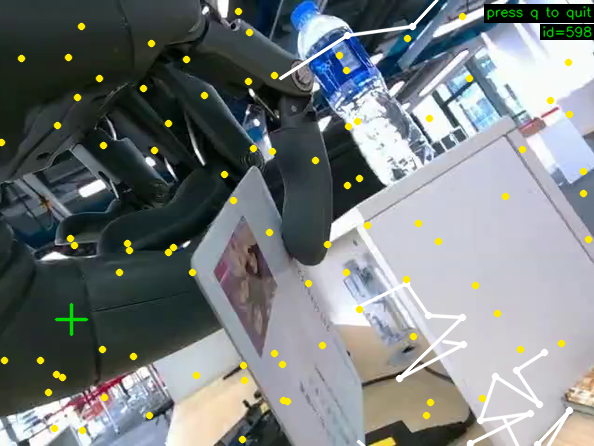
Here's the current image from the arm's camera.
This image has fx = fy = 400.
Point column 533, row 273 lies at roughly 0.354 metres from the camera.
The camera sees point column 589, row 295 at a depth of 0.362 metres.
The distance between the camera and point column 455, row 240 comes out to 0.345 metres.
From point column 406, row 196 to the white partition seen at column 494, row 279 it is 0.103 metres.
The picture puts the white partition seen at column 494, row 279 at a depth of 0.345 metres.
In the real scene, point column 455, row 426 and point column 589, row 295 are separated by 0.177 metres, point to point.
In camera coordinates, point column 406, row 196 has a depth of 0.345 metres.
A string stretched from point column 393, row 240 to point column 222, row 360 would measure 1.147 metres.
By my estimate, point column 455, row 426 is 0.399 metres from the camera.
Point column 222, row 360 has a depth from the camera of 1.334 metres.
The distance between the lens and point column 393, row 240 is 0.334 metres.
